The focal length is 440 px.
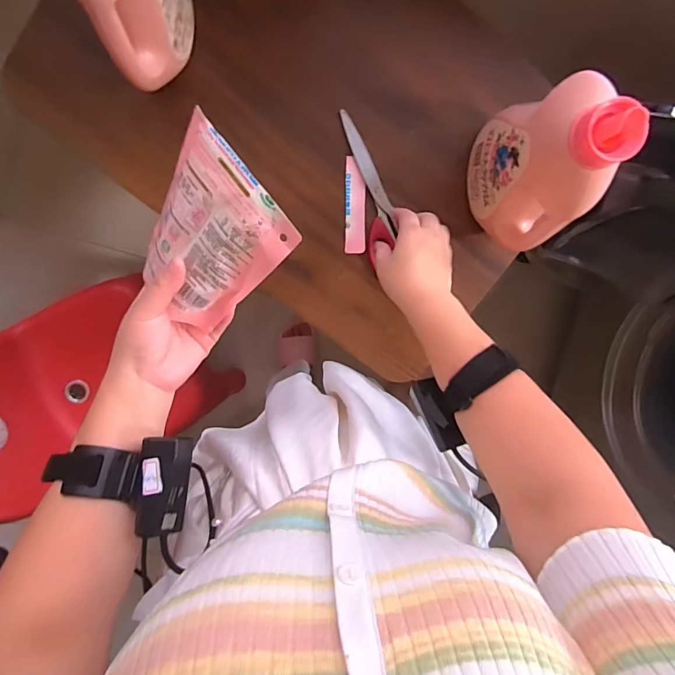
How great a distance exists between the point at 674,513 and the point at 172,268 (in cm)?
90.0

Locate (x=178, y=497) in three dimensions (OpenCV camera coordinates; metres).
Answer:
(-0.117, 0.118, 0.324)

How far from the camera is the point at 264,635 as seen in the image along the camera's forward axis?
189mm

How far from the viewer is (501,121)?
45.4 centimetres

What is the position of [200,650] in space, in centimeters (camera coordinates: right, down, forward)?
(-5.8, 13.3, 18.6)

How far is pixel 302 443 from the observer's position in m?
0.421

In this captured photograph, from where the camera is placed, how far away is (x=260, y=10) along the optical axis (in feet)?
1.601

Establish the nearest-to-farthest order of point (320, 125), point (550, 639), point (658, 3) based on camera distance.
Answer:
1. point (550, 639)
2. point (320, 125)
3. point (658, 3)

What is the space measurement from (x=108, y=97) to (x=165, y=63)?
86 millimetres

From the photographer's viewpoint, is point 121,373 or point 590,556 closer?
point 590,556

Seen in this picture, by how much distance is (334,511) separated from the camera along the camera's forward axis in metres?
0.270

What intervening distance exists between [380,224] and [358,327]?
0.418 feet

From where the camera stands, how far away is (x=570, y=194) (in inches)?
14.75

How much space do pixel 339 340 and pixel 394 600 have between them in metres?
0.372

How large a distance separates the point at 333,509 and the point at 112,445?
181 millimetres

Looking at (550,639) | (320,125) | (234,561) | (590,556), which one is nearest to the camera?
(550,639)

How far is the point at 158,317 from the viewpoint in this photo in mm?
343

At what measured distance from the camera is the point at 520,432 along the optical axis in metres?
0.323

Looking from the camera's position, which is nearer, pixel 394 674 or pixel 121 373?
pixel 394 674

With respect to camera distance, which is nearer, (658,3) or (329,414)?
(329,414)

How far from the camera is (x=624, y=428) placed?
0.906m

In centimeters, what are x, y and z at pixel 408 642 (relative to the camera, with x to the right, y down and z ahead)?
(2.9, 12.7, 18.3)

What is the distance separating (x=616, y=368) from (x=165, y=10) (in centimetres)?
100.4
